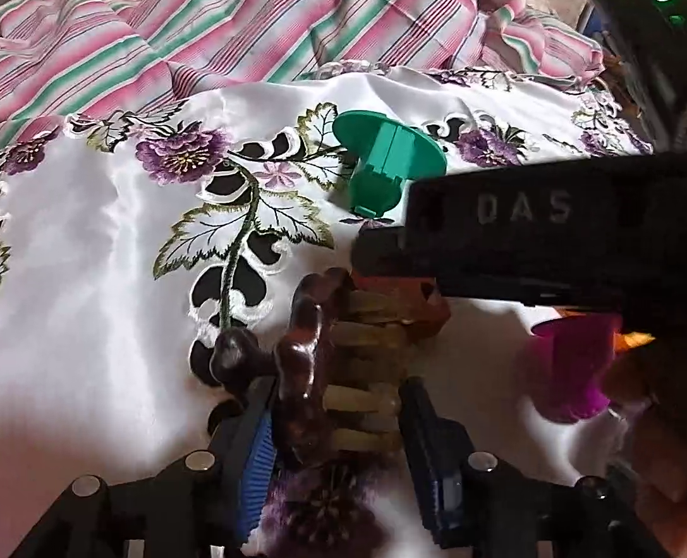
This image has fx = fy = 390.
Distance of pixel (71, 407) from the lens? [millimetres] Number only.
124
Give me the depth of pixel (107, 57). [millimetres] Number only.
347
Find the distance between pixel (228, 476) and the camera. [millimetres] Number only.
72
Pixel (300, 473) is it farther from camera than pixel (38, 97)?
No
